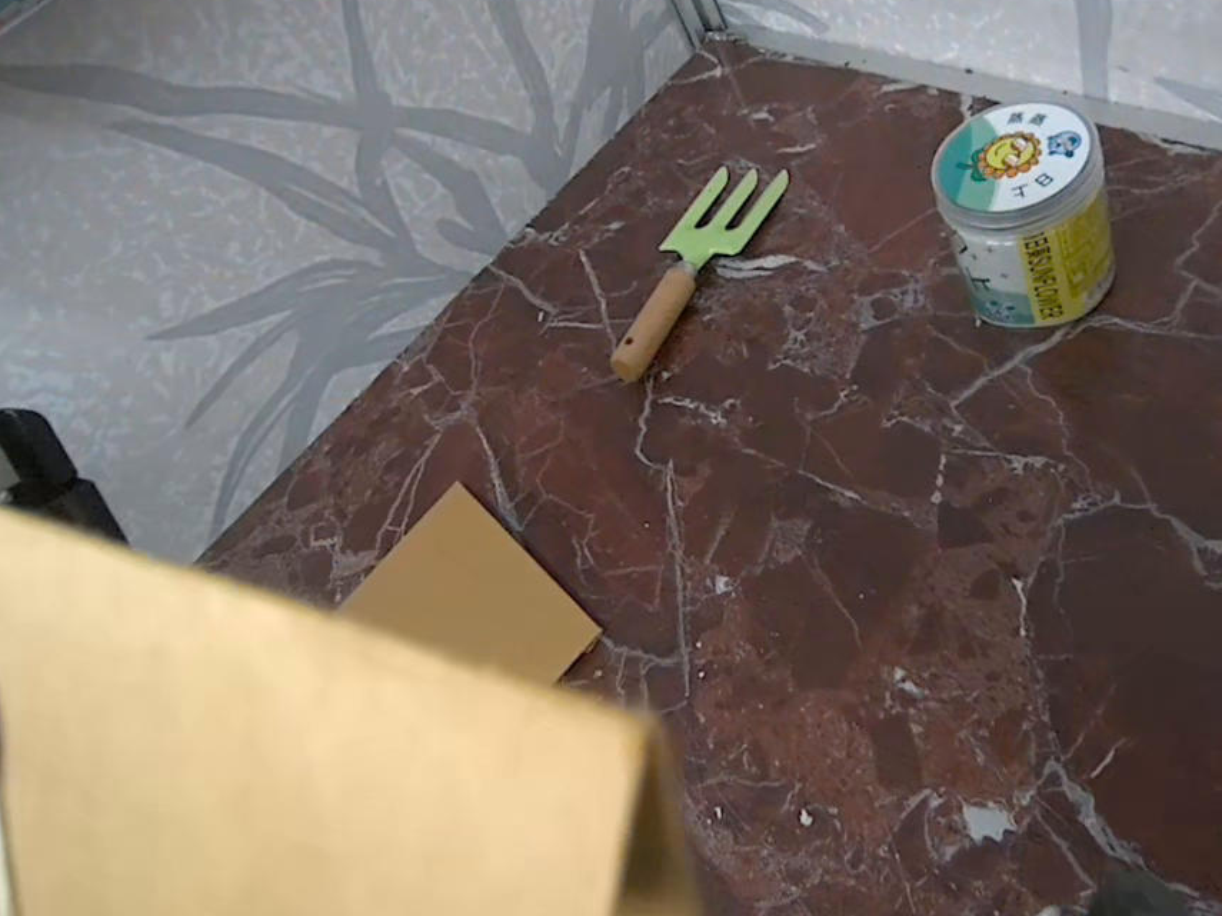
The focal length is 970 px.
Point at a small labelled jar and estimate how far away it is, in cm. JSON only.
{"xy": [1025, 162], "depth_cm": 49.0}
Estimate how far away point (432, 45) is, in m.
0.764
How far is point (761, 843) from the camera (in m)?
0.428
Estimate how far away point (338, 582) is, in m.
0.632
